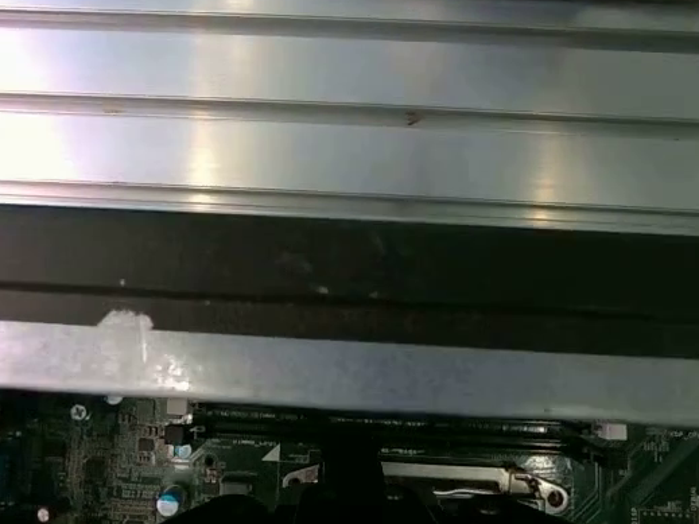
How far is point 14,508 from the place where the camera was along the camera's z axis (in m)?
0.187

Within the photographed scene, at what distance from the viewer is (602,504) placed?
19.9cm

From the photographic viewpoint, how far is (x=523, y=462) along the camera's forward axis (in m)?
0.198

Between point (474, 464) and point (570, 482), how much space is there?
3.5cm

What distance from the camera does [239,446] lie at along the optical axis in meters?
0.195

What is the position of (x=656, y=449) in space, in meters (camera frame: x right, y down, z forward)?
(0.111, 0.068, 0.201)

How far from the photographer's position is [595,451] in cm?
19.4

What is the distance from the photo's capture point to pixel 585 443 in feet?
0.636

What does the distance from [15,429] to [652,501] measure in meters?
0.235

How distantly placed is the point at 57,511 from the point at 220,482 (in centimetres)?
6.1

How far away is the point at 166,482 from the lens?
0.633 feet

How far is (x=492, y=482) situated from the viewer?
0.195 meters

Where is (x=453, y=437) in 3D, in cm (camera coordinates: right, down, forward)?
(3.7, 6.3, 19.7)

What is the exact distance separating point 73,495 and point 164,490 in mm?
36

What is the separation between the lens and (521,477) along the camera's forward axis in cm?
19.5

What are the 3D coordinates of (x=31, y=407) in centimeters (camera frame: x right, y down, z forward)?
(-11.8, 5.4, 19.1)

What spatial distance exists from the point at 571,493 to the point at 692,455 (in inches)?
1.82

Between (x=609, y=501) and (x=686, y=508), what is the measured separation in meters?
0.027
